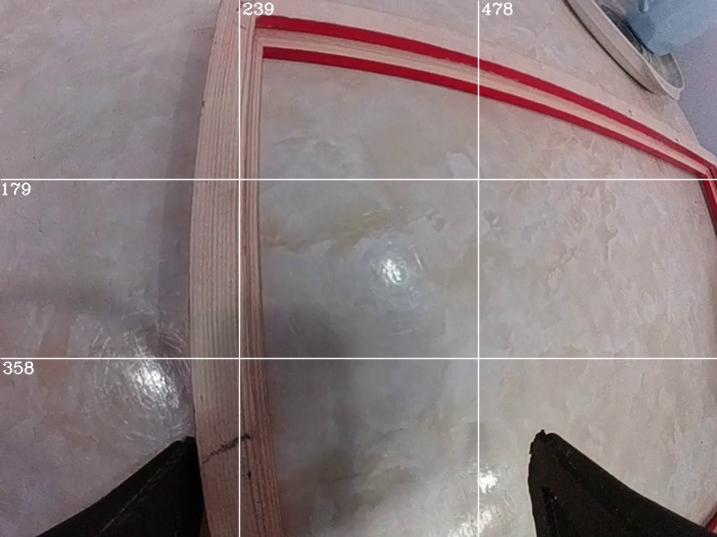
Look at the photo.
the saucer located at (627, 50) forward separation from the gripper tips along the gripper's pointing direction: 24.6 centimetres
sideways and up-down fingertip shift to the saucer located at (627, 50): right by 23.4 centimetres; up by 14.7 centimetres
